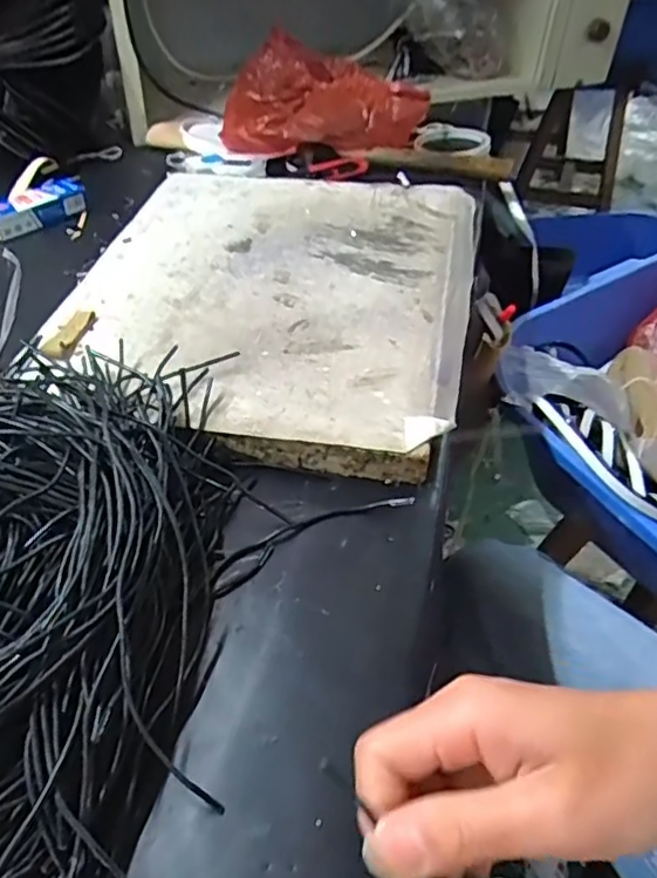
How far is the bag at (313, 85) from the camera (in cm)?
80.9
